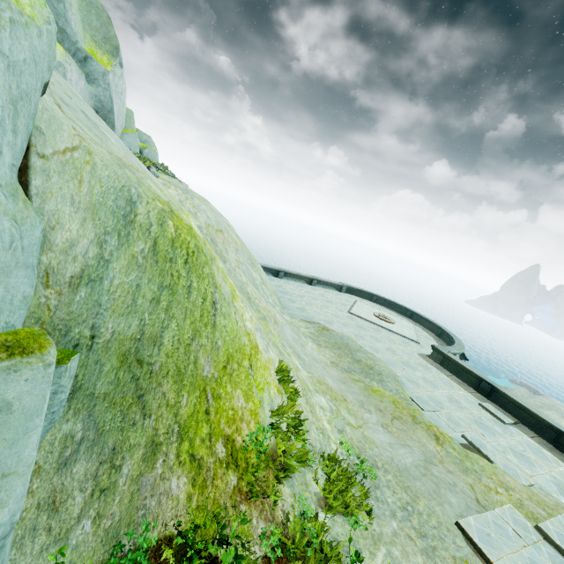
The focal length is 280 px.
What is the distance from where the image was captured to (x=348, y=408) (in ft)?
29.6

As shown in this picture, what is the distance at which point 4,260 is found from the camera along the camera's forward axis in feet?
8.79

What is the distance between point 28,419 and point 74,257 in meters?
1.93

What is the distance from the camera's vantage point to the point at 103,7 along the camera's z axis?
1434 cm

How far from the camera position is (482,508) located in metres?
7.21

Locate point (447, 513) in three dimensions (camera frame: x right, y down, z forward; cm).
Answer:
(391, 548, 668)

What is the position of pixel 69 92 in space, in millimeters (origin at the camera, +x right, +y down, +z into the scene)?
(-3788, -3365, 5020)

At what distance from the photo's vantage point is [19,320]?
300 cm

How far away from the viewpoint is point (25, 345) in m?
2.18

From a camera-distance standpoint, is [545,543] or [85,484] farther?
[545,543]

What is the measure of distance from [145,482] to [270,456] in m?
2.11

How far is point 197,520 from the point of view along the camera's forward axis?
3652 millimetres

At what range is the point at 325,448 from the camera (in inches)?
268

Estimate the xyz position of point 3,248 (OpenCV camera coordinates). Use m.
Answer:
(-2.62, -0.31, 2.65)

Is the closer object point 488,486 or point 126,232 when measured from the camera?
point 126,232

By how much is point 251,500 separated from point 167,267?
3911 mm

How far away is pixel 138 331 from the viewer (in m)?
3.84

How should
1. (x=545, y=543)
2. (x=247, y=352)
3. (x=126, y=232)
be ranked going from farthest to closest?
(x=545, y=543) > (x=247, y=352) > (x=126, y=232)

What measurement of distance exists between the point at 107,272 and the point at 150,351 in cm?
119

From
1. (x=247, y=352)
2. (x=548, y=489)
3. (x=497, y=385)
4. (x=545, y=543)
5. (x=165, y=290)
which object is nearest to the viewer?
(x=165, y=290)

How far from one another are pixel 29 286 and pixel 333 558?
19.0ft

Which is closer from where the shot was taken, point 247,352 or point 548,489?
point 247,352

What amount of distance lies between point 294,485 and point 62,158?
6.31 m
